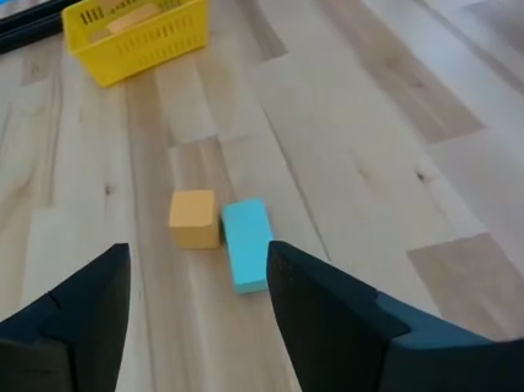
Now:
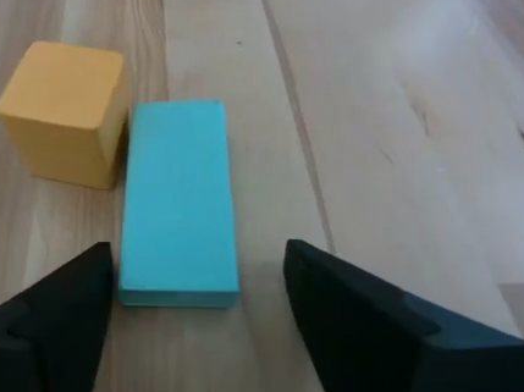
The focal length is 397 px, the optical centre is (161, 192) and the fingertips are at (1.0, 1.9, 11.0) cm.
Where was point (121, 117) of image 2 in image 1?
[218, 216]
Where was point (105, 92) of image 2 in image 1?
[210, 208]
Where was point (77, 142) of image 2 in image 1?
[203, 231]
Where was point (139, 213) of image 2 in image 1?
[236, 254]
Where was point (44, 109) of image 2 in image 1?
[188, 221]
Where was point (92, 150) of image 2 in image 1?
[210, 233]
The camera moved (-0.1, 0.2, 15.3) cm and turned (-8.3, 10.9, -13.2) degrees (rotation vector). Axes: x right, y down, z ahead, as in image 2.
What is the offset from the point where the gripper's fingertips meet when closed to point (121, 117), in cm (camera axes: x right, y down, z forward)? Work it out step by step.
Same point in image 1: (218, 216)
Lens distortion: small
Corrected for the turn = (218, 216) rotated by (8.3, -10.9, 13.2) degrees = (142, 162)
Disparity in y = 162 - 117 = 45 px
Pixels from centre = 162 - 192 = -30 px
Depth = (focal length * move down - pixels from centre * move ahead) / disparity = (397 * 0.2 - (-30) * 15.3) / 45 = (79.4 - (-459)) / 45 = 538.4 / 45 = 12.0 cm
Right of the camera = (x - centre x) * depth / focal length = (121 - 161) * 12.0 / 397 = -1.2 cm
Down from the camera = (y - centre y) * depth / focal length = (117 - 192) * 12.0 / 397 = -2.3 cm
From the fingertips = (right, down, depth) - fingertips = (-1.2, -2.3, 12.0) - (1.0, 1.9, 11.0) = (-2.2, -4.2, 1.0) cm
Between the fingers? no
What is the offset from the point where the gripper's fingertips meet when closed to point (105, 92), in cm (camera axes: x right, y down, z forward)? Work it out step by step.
Same point in image 1: (210, 208)
Lens distortion: small
Corrected for the turn = (210, 208) rotated by (8.3, -10.9, 13.2) degrees = (136, 153)
Disparity in y = 153 - 92 = 61 px
Pixels from centre = 153 - 192 = -39 px
Depth = (focal length * move down - pixels from centre * move ahead) / disparity = (397 * 0.2 - (-39) * 15.3) / 61 = (79.4 - (-596.7)) / 61 = 676.1 / 61 = 11.1 cm
Right of the camera = (x - centre x) * depth / focal length = (105 - 161) * 11.1 / 397 = -1.6 cm
Down from the camera = (y - centre y) * depth / focal length = (92 - 192) * 11.1 / 397 = -2.8 cm
From the fingertips = (right, down, depth) - fingertips = (-1.6, -2.8, 11.1) - (1.0, 1.9, 11.0) = (-2.6, -4.7, 0.1) cm
Between the fingers? no
